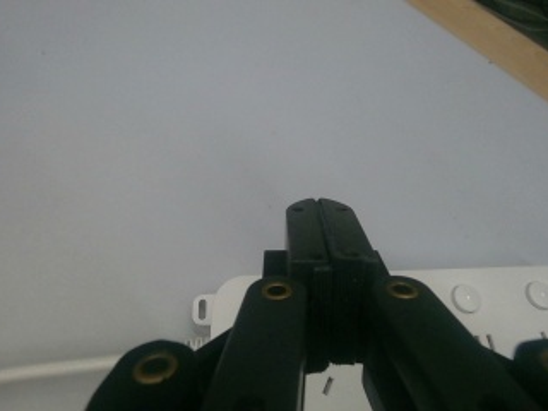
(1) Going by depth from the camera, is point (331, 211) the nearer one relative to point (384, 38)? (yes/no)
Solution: yes
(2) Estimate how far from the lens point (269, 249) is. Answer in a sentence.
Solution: Relative to the camera, point (269, 249) sits at a depth of 23.3 centimeters.
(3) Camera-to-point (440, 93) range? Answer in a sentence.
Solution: Seen from the camera, point (440, 93) lies at a depth of 31.8 centimeters.
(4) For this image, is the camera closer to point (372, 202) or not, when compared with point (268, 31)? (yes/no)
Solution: yes
